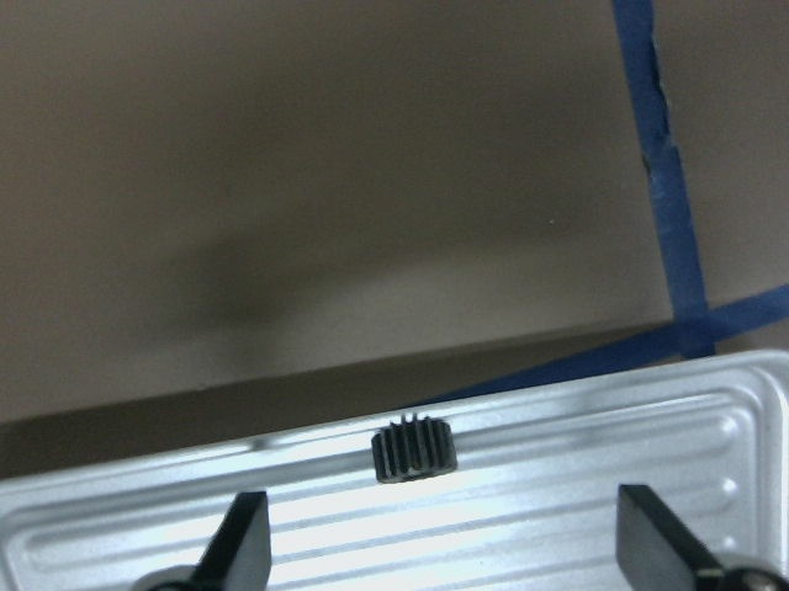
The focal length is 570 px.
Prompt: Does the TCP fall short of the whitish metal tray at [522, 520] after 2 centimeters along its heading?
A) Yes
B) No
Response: B)

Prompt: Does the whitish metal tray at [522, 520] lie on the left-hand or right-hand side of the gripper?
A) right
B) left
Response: A)

